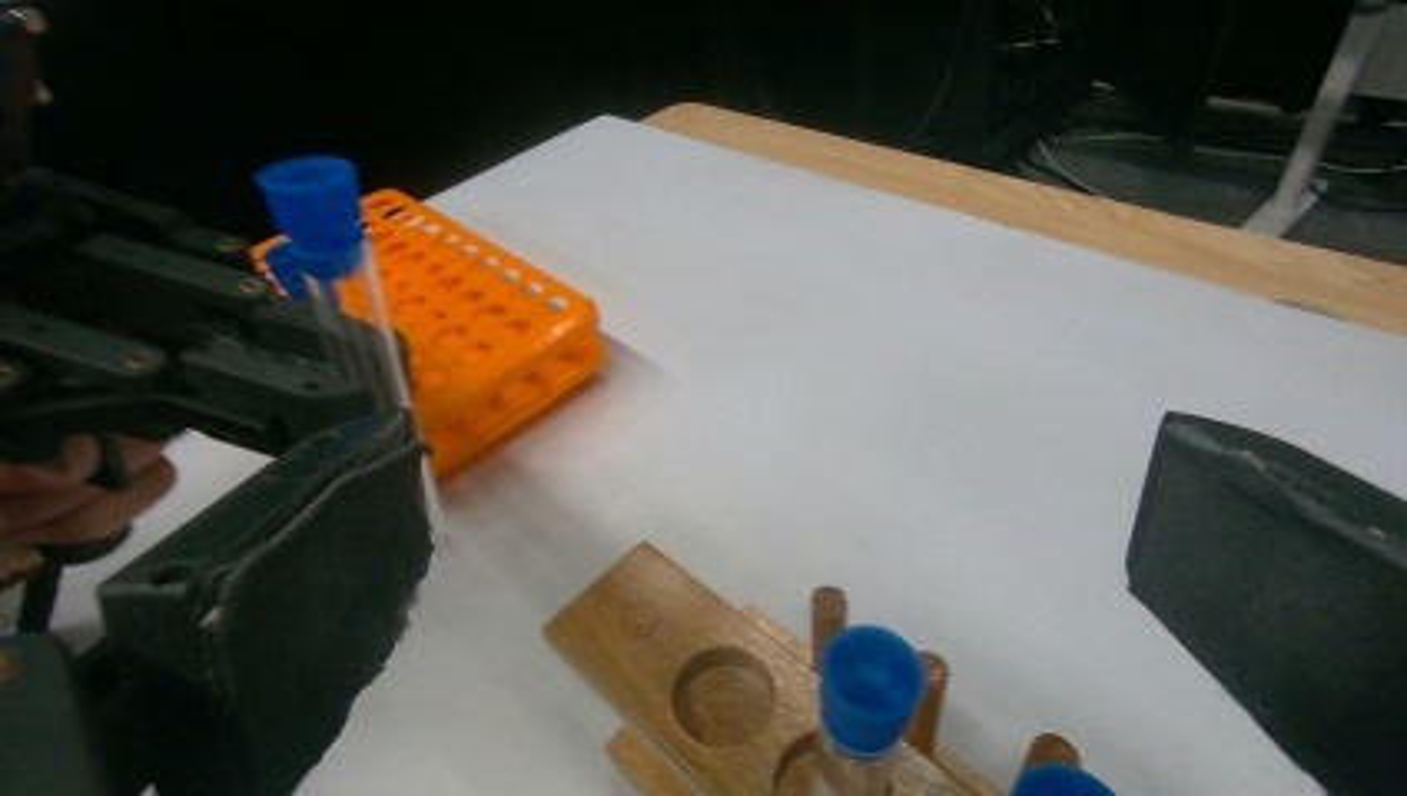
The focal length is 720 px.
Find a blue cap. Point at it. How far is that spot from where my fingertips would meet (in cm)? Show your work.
Where the fingertips would meet: at (759, 439), depth: about 11.2 cm
Blue cap: at (871, 671), depth: about 11.6 cm
Forward = object depth - fingertip depth = 11.6 - 11.2 = 0.4 cm
Right of the fingertips: about 1.8 cm
Down from the fingertips: about 3.8 cm
Distance = sqrt(forward^2 + right^2 + down^2) = sqrt(0.4^2 + 1.8^2 + 3.8^2) = 4.2 cm
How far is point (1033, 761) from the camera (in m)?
0.15
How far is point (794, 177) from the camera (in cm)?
52.5
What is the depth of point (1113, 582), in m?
0.26
